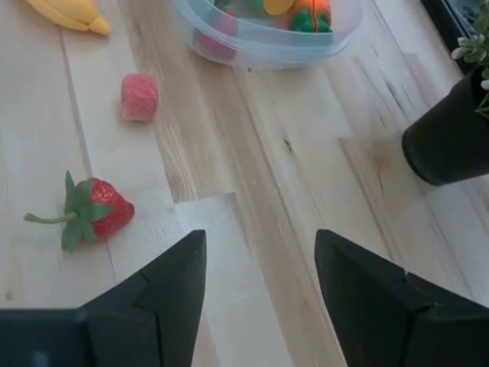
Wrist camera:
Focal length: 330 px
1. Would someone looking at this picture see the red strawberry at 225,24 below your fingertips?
No.
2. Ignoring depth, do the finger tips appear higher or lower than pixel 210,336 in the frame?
The finger tips are higher in the frame.
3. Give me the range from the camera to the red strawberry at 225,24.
Estimated at 0.218 metres.
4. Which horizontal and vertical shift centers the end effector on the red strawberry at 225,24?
That's 0.014 metres to the left and 0.079 metres up.
